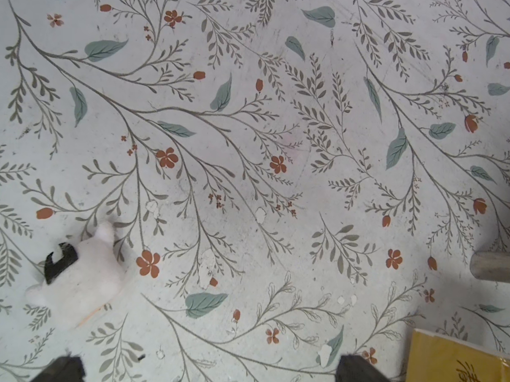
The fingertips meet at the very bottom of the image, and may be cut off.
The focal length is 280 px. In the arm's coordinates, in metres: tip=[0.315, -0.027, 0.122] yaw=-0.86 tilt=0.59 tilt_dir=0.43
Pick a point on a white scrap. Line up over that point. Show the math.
White scrap: pixel (86, 270)
Going straight down, the gripper lands at: (189, 300)
Gap right in the image ≈ -0.066 m
Gap up in the image ≈ 0.023 m
Image right, in the arm's axes = (cos(yaw), sin(yaw)) = (cos(-0.86), sin(-0.86)) = (0.652, -0.758)
Image up, in the arm's axes = (-sin(yaw), cos(yaw)) = (0.758, 0.652)
Move = gap right · image right + gap up · image up = -0.066 · (0.652, -0.758) + 0.023 · (0.758, 0.652) = (-0.026, 0.065) m
Target = tip + move = (0.315, -0.027) + (-0.026, 0.065) = (0.289, 0.038) m
Distance to move = √((-0.026)² + 0.065²) = 0.070 m
Lined up to begin with (within 0.02 m)? 0.070 ≥ 0.02, so no
